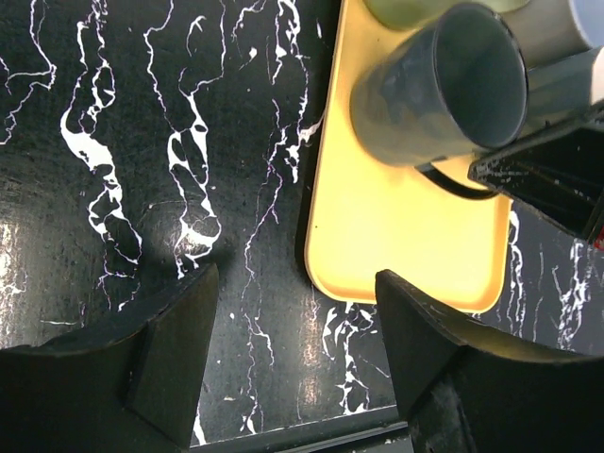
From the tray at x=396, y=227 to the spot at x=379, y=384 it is 0.13 m.
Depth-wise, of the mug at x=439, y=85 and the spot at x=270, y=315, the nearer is the mug at x=439, y=85.
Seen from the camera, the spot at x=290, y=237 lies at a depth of 0.26 m.
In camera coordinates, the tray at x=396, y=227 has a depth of 0.31 m.
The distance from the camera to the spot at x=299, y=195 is 0.26 m.
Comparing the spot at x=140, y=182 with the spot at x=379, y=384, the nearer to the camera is the spot at x=140, y=182.
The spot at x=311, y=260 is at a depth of 0.25 m.
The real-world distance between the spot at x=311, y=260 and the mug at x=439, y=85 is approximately 0.13 m.
